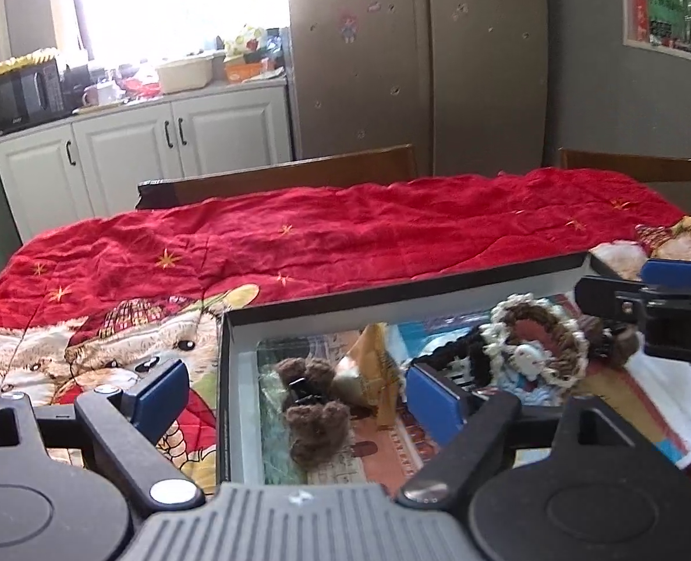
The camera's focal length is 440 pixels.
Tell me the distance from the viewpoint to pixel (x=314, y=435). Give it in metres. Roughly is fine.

Somewhere near 0.21 metres.

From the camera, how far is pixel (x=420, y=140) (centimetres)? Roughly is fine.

Roughly 139 centimetres from the viewpoint.

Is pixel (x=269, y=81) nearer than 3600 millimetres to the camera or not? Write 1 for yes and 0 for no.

1

